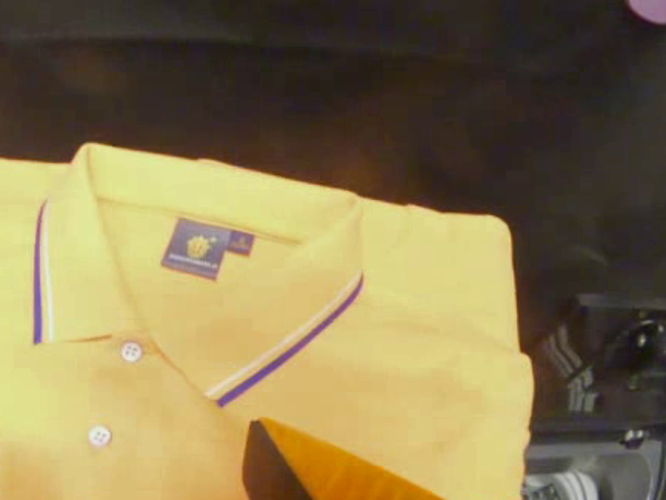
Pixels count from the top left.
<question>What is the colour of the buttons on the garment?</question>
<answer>The buttons are white.</answer>
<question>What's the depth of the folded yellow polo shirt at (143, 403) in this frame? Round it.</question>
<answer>Around 0.17 m</answer>
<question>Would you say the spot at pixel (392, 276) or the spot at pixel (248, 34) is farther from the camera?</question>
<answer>The spot at pixel (248, 34)</answer>
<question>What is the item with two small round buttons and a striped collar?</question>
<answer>It is a folded polo shirt.</answer>
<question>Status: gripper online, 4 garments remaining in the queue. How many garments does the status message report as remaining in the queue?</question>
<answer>4 garments</answer>
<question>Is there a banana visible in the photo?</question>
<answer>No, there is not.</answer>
